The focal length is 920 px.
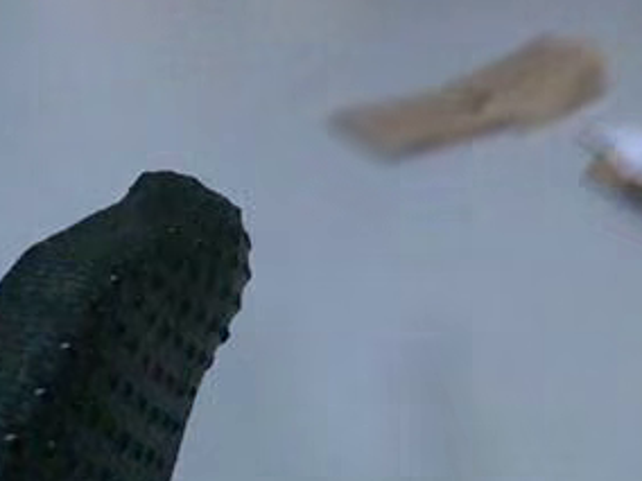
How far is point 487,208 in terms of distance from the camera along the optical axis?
355mm

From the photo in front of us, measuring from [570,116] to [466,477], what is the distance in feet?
0.816

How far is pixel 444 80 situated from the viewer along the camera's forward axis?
46.6 cm

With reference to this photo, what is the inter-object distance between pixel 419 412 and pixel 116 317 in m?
0.185

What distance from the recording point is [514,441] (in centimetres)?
24.4

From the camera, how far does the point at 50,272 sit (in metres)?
0.080

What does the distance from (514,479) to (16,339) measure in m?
0.183

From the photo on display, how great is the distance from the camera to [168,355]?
88mm

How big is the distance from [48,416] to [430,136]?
0.349 metres

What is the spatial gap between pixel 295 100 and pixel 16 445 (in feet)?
1.260

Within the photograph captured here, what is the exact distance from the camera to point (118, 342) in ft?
0.257

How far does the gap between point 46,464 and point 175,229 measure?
0.026 meters

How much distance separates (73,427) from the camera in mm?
72

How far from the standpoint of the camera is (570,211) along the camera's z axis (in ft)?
1.165

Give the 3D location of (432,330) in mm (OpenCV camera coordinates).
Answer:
(35, 28, 286)

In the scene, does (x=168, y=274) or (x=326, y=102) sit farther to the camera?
(x=326, y=102)

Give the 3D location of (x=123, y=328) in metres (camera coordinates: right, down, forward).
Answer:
(-0.016, 0.007, 0.079)

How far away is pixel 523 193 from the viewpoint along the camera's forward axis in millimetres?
367

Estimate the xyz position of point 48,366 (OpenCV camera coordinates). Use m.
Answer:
(-0.019, 0.009, 0.069)
